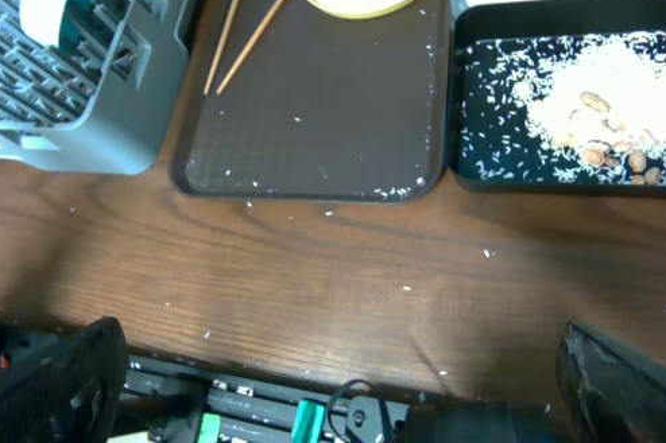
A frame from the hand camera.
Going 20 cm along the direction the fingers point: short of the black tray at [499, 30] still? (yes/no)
Yes.
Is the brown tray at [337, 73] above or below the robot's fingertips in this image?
Above.
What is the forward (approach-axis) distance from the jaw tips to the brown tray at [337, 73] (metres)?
0.424 m.
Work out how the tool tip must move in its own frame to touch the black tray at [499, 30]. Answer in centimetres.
Right by 16.0 cm, up by 4.4 cm and forward by 39.2 cm.
